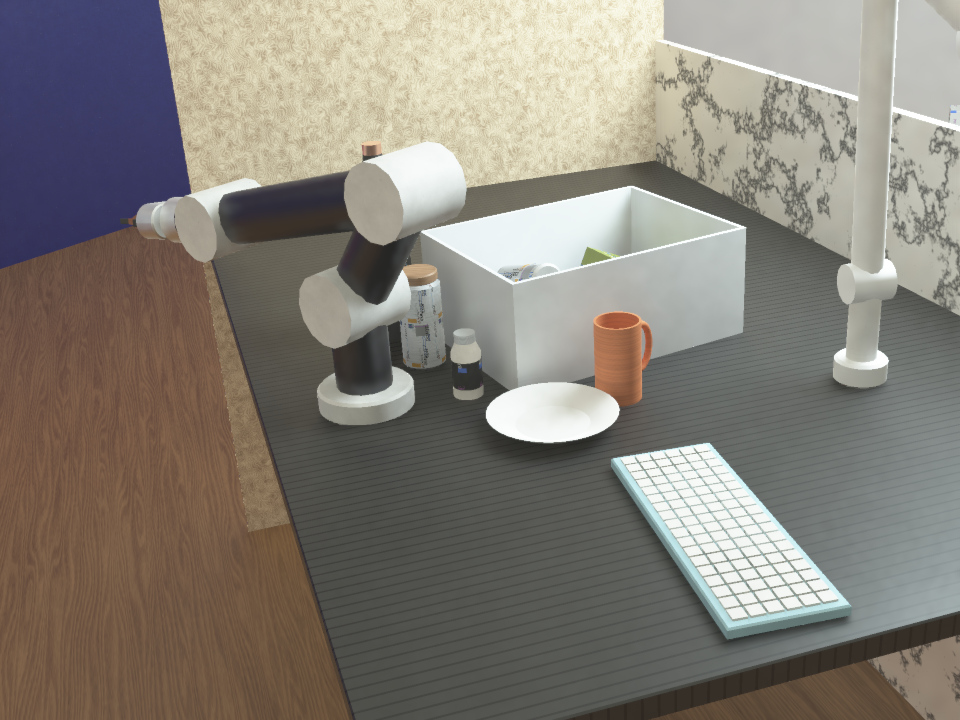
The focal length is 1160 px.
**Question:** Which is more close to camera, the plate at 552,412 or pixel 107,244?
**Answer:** The plate at 552,412 is closer.

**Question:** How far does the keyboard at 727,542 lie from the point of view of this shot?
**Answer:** Maybe 1.24 meters.

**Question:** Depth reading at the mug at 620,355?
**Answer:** It's 1.56 meters away.

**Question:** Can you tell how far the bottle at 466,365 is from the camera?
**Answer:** It's about 1.62 meters away.

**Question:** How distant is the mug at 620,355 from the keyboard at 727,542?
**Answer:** Approximately 0.39 meters.

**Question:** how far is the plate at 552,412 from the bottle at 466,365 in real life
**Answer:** roughly 0.14 meters

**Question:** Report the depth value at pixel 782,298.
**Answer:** Approximately 1.92 meters.

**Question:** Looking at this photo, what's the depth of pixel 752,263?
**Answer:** Around 2.08 meters.

